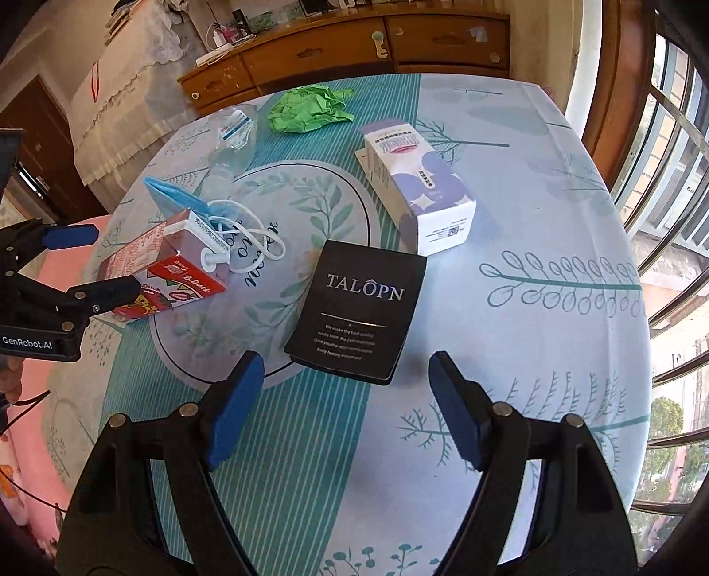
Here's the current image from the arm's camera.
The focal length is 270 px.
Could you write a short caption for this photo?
Robot grippers reach over a cloth-covered table scattered with small packages and everyday items.
How far is the black TALOPN packet seen at <361, 310> from me, looking through this camera? A rough figure will do.
14cm
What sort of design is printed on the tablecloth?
It has leafy sprigs and branches on a pale background, along with a teal band of thin stripes and a circular leaf motif.
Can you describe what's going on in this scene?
A table with a pale, leaf-patterned cloth holds a black packet, a red and white box, a white and purple box, something blue with white cords, a clear plastic bottle and a crumpled green item. Dark gripper jaws reach in from the bottom, and another gripper is visible at the left. Behind the table is a wooden cabinet with drawers, and a window with curved metal bars is on the right.
Is the spot at <183, 453> at a shallower depth than the point seen at <292, 443>? Reply YES or NO.
YES
